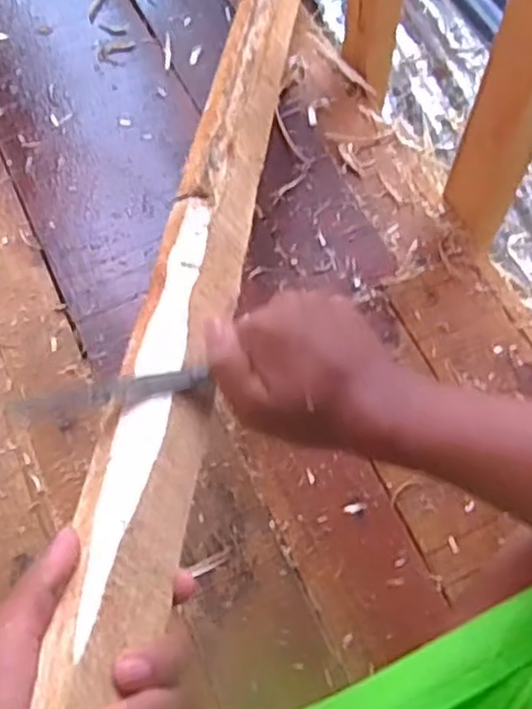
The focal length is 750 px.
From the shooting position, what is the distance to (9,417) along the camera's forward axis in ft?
2.012

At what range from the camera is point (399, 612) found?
557mm

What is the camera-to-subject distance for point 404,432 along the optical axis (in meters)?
0.403

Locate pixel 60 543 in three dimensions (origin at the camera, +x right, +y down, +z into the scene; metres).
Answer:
(-0.095, 0.086, 0.350)

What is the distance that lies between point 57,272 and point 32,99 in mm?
211

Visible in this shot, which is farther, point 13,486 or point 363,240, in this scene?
point 363,240

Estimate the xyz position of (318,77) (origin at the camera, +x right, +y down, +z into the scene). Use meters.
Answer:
(0.053, -0.280, 0.750)

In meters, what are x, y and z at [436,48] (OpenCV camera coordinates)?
(0.302, -0.544, 1.320)

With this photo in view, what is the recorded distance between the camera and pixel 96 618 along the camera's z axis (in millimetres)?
329

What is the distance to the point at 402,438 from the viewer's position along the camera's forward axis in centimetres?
40.4

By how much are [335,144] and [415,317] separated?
19.4 cm

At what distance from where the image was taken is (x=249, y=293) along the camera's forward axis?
0.657 metres

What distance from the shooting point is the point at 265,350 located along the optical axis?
1.372ft

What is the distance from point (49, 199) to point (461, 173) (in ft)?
1.231

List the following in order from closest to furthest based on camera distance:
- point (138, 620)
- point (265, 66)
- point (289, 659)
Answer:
point (138, 620) < point (289, 659) < point (265, 66)

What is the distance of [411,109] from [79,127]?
2.445 ft

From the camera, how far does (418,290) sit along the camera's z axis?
0.660 m

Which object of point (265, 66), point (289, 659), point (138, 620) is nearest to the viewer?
point (138, 620)

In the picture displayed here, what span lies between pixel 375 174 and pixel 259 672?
0.439 metres

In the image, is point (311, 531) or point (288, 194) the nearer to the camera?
point (311, 531)

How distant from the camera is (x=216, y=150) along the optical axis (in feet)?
1.847

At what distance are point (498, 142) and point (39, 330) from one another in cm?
41.1

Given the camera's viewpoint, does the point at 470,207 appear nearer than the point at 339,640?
No
